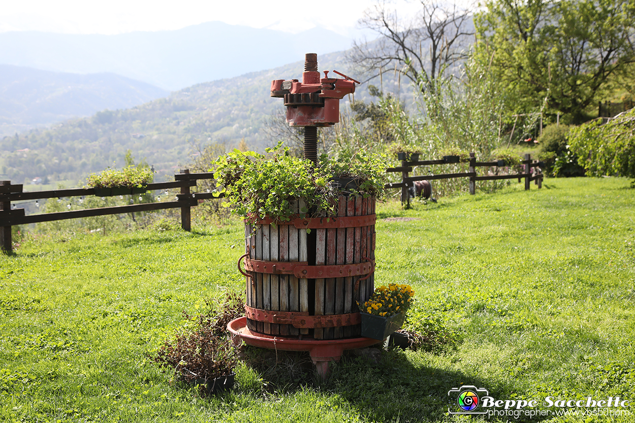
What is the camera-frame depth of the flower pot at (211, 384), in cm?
337.5
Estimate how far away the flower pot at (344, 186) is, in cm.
359.0
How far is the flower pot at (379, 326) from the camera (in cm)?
350.0
